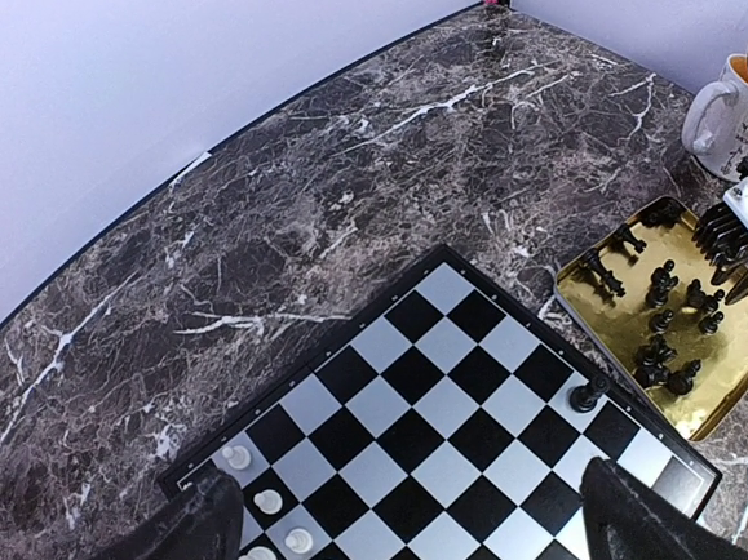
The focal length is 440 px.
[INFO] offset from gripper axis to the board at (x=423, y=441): 10 millimetres to the right, then 125 millimetres down
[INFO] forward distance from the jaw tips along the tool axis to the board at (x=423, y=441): 132 millimetres
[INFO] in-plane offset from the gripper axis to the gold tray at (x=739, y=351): 276 millimetres to the right, then 100 millimetres down
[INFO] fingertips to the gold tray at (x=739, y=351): 340 millimetres
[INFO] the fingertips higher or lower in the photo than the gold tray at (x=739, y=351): lower
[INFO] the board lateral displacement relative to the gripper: 10 millimetres to the right
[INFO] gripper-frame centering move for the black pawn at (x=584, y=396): 113 millimetres to the right, then 97 millimetres down
